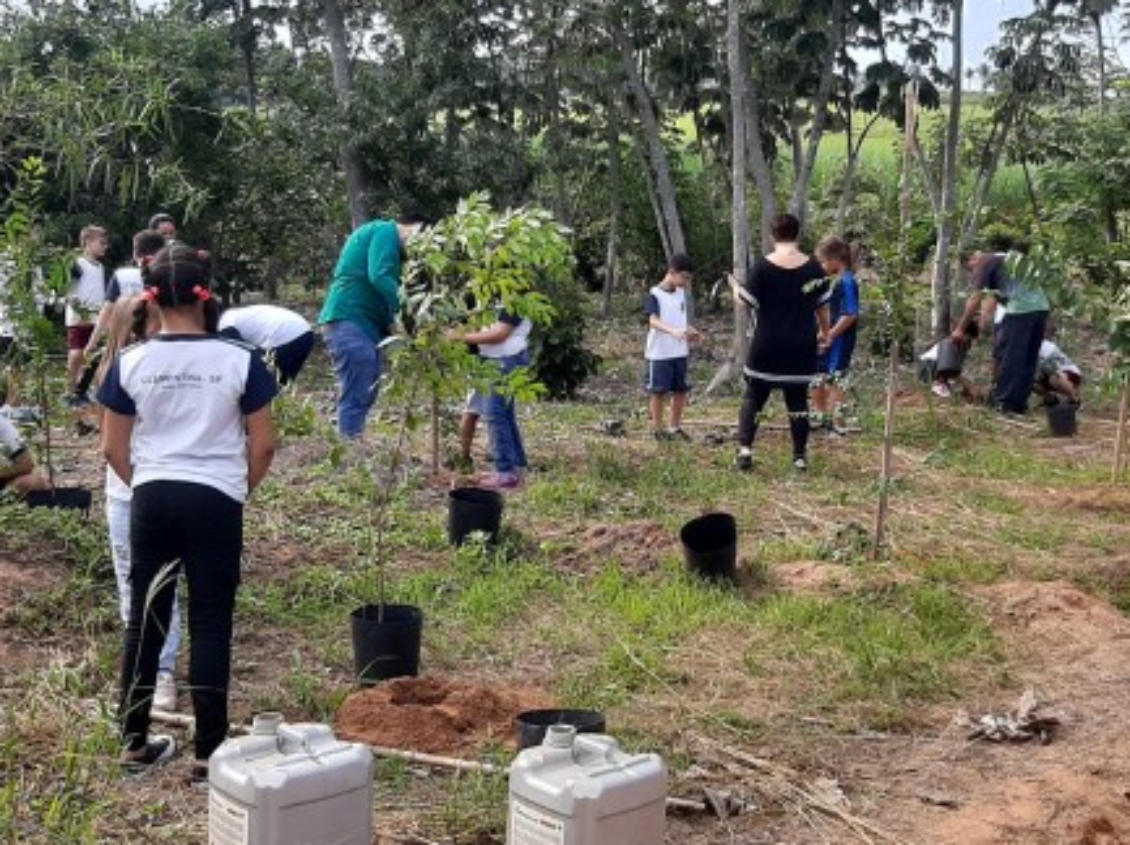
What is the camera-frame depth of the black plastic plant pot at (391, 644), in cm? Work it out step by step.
Edge pixels: (385, 602), (385, 681)
Real span across the view ≈ 30.0 cm
Apparent span = 681 − 602 = 79 px
Focal length ≈ 1480 px
Depth = focal length × real span / apparent span = 1480 × 30.0 / 79 = 562.0 cm
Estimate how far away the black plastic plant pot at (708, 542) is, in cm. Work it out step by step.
Edge pixels: (713, 511), (713, 581)
Real span across the view ≈ 34.2 cm
Apparent span = 581 − 511 = 70 px
Depth = focal length × real span / apparent span = 1480 × 34.2 / 70 = 723.1 cm
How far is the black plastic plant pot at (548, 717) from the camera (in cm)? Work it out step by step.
Edge pixels: (515, 732), (603, 714)
Real span across the view ≈ 28.6 cm
Apparent span = √((603 − 515)² + (732 − 714)²) = 90 px
Depth = focal length × real span / apparent span = 1480 × 28.6 / 90 = 470.3 cm
